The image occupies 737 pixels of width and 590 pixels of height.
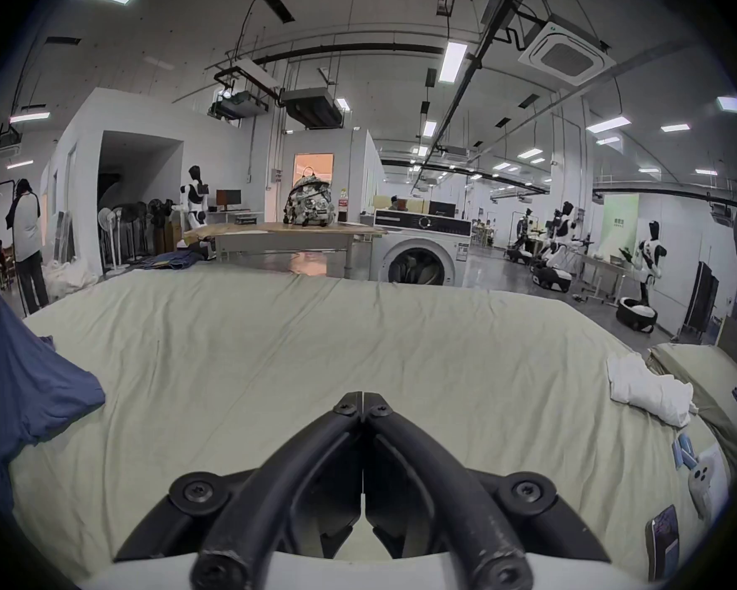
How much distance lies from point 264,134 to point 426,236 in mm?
6061

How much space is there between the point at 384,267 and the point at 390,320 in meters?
0.89

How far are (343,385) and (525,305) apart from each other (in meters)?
0.74

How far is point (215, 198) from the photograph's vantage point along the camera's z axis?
14.744 feet

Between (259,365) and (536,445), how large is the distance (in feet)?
1.50

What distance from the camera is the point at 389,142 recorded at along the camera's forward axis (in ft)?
22.34

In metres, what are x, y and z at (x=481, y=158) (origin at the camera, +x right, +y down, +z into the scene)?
(3.807, -4.498, 6.494)

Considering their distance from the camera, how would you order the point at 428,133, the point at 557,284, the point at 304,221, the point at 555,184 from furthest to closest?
1. the point at 428,133
2. the point at 555,184
3. the point at 557,284
4. the point at 304,221

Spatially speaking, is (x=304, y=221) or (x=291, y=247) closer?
(x=291, y=247)

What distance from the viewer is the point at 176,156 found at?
128.63 inches

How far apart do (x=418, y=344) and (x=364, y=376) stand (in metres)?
0.16

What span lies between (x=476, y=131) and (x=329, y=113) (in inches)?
196.43

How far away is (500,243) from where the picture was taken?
267.54 inches

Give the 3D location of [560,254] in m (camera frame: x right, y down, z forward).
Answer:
(3.383, -0.683, 3.263)

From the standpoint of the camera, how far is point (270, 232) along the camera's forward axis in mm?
969

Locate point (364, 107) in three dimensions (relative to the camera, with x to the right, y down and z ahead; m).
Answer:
(-0.087, -5.966, 6.052)

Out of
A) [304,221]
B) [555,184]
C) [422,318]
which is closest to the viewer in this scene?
[422,318]

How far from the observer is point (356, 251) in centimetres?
144.7

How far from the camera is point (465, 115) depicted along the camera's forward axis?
5931 millimetres

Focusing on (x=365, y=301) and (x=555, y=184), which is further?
(x=555, y=184)

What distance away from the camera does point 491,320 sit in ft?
2.02

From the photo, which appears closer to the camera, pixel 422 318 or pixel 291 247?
pixel 422 318

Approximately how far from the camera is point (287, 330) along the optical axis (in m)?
0.50
